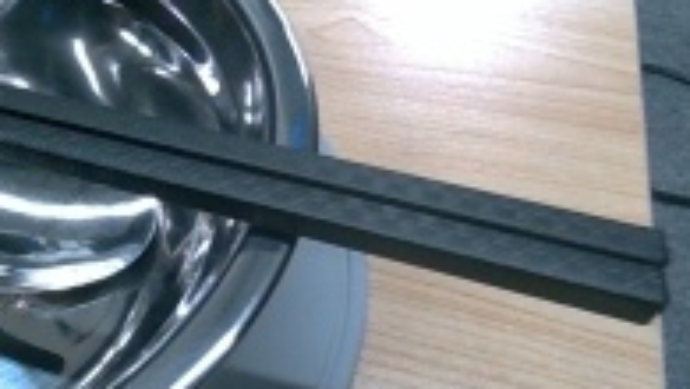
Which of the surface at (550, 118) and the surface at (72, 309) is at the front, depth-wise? surface at (72, 309)
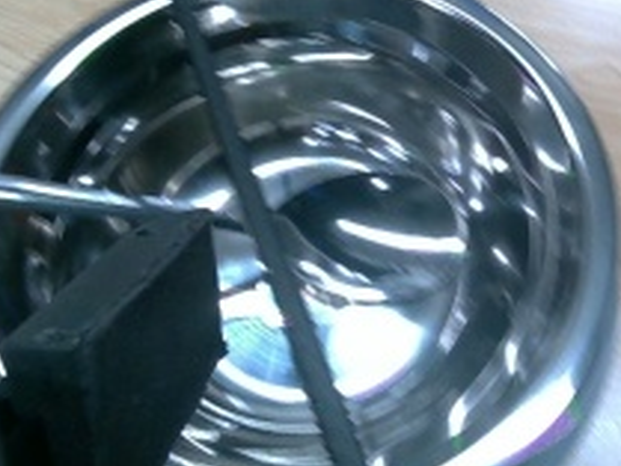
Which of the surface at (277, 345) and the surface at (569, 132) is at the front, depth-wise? surface at (569, 132)
